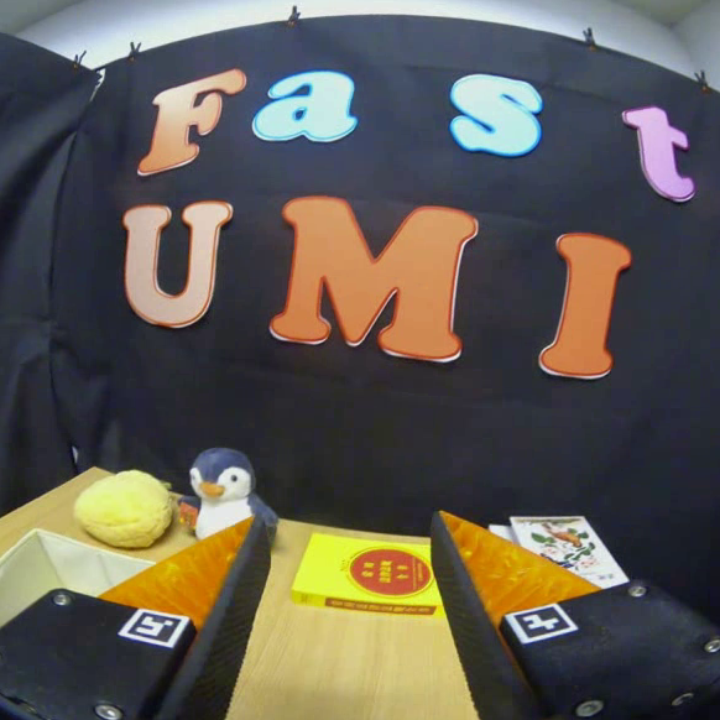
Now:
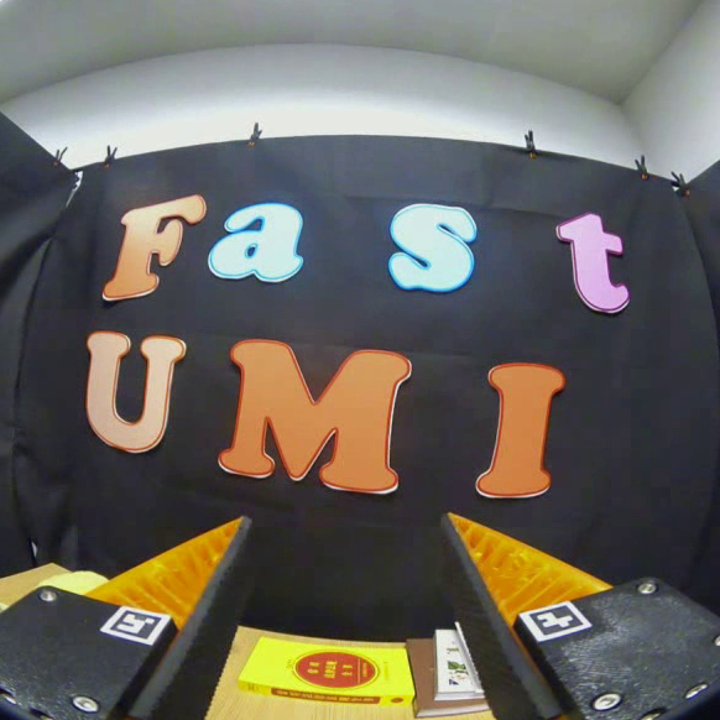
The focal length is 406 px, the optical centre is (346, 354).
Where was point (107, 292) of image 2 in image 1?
[142, 168]
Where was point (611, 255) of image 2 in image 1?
[677, 148]
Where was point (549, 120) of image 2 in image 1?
[605, 28]
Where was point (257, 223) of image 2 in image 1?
[305, 89]
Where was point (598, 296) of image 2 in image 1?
[664, 183]
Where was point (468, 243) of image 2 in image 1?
[533, 113]
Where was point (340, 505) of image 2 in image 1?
[399, 374]
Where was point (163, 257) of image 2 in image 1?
[203, 128]
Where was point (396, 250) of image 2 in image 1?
[458, 114]
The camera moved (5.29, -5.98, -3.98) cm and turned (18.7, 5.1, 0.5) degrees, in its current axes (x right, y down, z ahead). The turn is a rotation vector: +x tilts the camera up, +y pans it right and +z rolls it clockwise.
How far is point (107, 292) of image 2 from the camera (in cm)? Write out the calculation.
In image 1: (142, 168)
Lens distortion: too large to triangulate
Depth by eye: about 108.8 cm
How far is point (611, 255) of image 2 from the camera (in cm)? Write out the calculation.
In image 1: (677, 148)
Lens distortion: too large to triangulate
Depth by eye: about 86.7 cm
